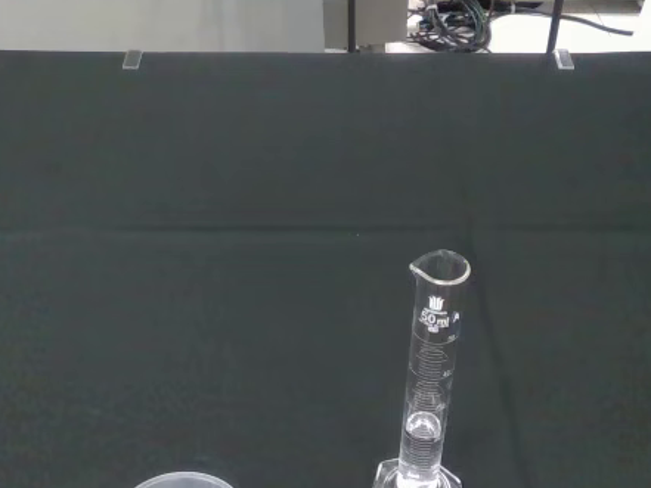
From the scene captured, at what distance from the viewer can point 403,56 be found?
3.495 feet

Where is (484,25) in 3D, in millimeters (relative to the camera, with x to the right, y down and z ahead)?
(480, -659, 2737)

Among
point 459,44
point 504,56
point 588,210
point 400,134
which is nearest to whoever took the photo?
point 588,210

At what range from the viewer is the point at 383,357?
687mm

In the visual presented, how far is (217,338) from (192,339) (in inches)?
0.76

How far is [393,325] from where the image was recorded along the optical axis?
71.5cm

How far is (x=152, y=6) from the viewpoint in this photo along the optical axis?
1913 millimetres

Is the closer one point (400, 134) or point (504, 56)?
point (400, 134)

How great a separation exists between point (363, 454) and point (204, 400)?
4.87 inches

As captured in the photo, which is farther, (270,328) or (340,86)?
(340,86)

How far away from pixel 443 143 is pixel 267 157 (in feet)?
0.59

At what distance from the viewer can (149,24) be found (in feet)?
6.35

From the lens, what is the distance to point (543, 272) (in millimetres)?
768

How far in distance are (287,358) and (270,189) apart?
222 millimetres

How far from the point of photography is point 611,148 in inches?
36.13

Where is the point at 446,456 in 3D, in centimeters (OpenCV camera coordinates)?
(8.3, 14.6, 61.6)

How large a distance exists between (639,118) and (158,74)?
529 mm

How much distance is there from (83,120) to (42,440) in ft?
1.38

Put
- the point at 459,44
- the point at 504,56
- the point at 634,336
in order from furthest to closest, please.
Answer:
the point at 459,44, the point at 504,56, the point at 634,336

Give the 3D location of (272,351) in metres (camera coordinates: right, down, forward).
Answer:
(-0.041, 0.083, 0.691)

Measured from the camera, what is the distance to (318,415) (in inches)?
25.29

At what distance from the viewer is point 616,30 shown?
9.342ft

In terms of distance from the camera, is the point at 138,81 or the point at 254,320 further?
the point at 138,81
